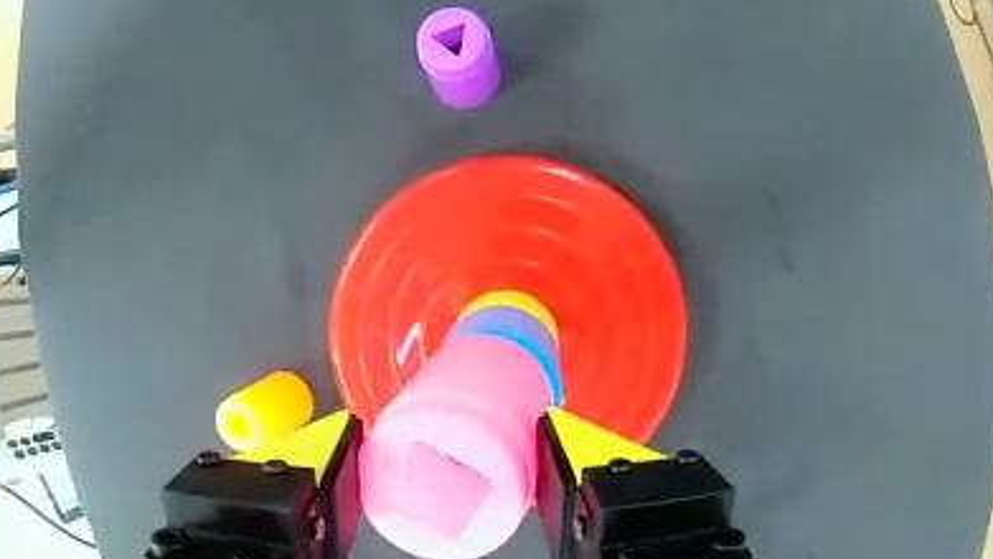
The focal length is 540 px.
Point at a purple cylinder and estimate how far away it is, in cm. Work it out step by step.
Pixel: (460, 64)
Endpoints: (423, 68), (494, 47)
Size in pixels = sqrt((494 - 423)**2 + (68 - 47)**2) = 74 px
Physical size ~ 3.1 cm
Depth = focal length * physical size / size in pixels = 540 * 3.1 / 74 = 22.6 cm
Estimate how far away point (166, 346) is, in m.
0.283
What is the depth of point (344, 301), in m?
0.248
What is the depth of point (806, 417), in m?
0.234
